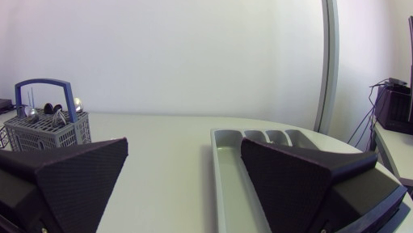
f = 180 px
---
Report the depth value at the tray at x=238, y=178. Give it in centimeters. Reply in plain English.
39.1 centimetres or so.

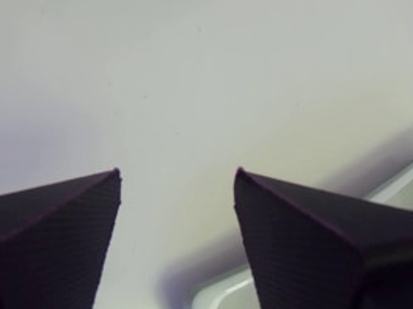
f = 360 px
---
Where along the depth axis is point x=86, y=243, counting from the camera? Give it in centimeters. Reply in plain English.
Approximately 10.2 centimetres.

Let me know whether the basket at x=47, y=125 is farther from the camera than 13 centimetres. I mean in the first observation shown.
Yes

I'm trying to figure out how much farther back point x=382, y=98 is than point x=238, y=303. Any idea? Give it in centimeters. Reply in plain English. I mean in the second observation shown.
14.2 centimetres, approximately.

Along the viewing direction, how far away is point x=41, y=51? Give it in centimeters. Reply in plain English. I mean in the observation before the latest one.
About 63.9 centimetres.

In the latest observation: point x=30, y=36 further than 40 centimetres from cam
No

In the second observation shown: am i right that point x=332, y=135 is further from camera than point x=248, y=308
Yes

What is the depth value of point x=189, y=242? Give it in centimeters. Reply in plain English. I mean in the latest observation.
I'd estimate 23.2 centimetres.

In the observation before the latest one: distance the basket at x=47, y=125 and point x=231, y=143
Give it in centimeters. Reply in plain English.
Best guess: 47.0 centimetres.

